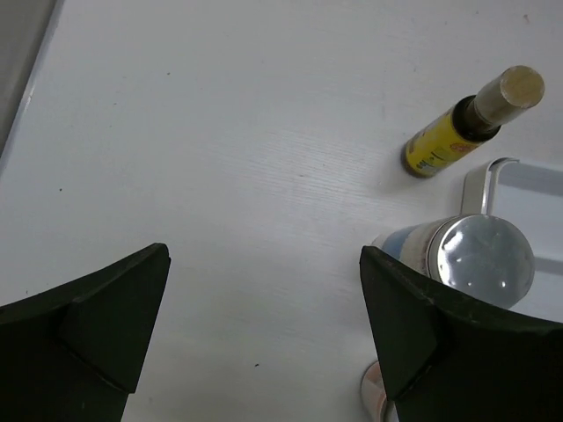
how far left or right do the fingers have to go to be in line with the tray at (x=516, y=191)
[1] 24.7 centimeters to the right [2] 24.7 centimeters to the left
1
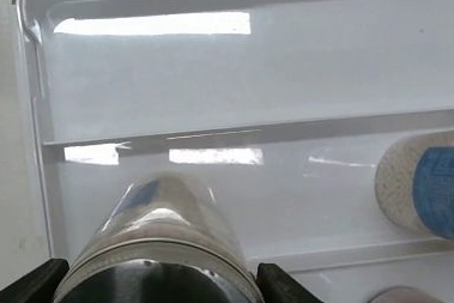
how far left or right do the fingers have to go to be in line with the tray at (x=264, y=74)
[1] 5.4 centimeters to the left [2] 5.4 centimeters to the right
2
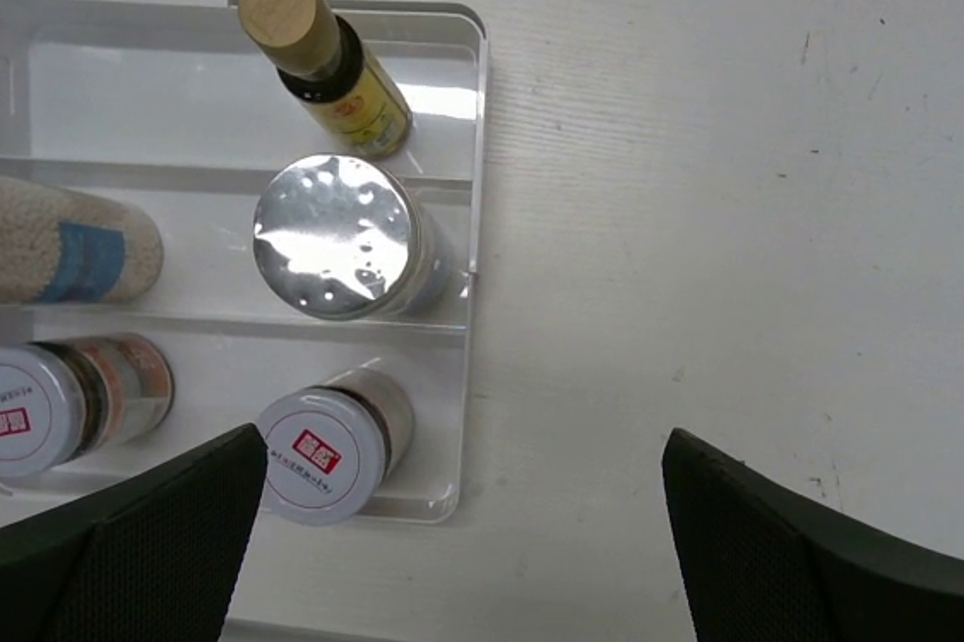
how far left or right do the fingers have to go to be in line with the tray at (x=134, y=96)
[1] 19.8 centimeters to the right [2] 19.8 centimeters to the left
2
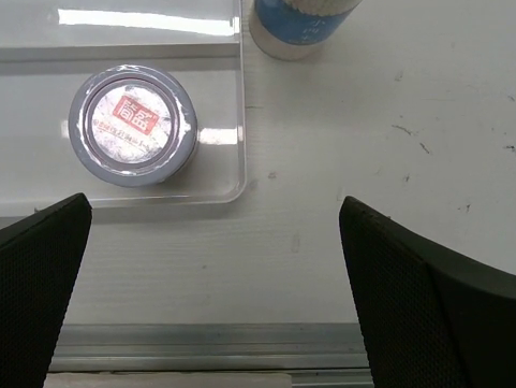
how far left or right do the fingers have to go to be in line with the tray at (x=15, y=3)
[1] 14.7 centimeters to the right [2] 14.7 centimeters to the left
2
